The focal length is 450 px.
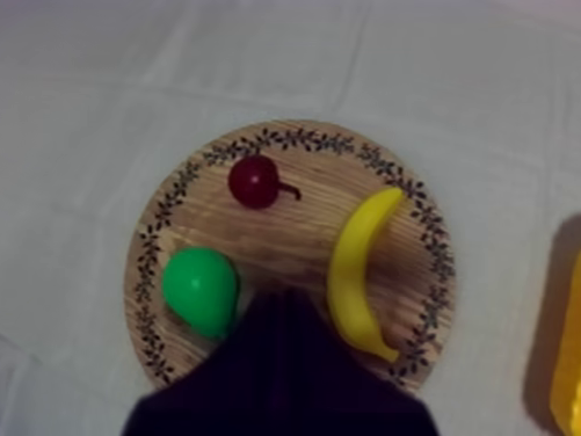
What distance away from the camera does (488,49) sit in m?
0.438

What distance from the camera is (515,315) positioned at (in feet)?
1.185

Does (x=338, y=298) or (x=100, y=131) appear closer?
(x=338, y=298)

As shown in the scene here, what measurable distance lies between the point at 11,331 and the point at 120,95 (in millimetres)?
300

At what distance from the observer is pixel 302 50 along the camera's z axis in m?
0.467

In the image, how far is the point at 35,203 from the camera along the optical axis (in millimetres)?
467

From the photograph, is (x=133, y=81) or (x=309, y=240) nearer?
(x=309, y=240)

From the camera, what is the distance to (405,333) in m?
0.365

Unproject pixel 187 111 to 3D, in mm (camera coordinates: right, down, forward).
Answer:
(-111, -114, 466)

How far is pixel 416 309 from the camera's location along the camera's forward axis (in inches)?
14.49

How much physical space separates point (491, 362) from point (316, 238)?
0.195 meters

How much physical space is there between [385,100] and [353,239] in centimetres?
16.0

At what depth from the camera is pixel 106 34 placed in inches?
20.56

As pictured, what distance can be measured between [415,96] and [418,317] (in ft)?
0.717

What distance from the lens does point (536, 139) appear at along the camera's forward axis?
40.2 cm

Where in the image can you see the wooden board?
(295, 237)

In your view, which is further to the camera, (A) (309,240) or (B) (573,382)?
(A) (309,240)

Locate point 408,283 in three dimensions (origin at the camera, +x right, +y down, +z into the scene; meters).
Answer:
(0.101, 0.056, 0.376)
